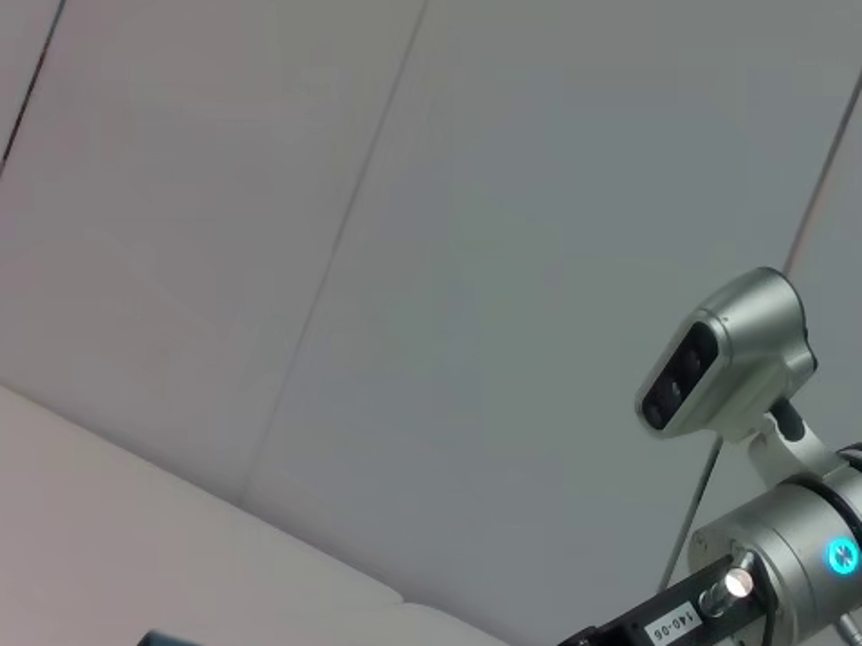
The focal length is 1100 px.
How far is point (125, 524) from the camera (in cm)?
80.3
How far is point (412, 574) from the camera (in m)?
0.933
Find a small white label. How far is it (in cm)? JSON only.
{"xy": [680, 619], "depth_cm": 44.6}
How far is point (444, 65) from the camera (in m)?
0.973
